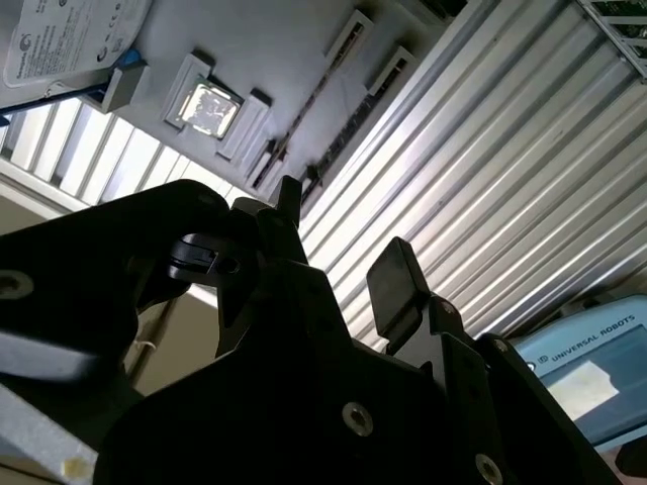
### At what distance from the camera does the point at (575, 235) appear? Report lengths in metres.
0.357 metres

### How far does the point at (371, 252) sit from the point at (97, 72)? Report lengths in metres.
0.248 metres

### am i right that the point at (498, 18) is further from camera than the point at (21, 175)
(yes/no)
no

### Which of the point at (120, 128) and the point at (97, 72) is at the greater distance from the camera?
the point at (120, 128)

